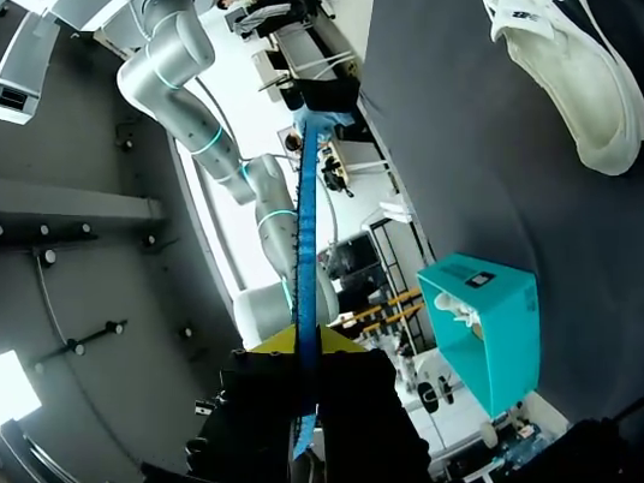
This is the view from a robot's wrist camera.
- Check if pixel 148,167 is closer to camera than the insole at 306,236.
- no
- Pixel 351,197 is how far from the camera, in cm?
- 318.8 centimeters from the camera.
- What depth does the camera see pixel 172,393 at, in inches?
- Somewhere near 81.0 inches.
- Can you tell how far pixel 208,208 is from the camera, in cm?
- 326.5 centimeters.
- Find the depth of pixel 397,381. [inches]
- I'd estimate 126.3 inches.
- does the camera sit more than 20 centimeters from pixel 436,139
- yes
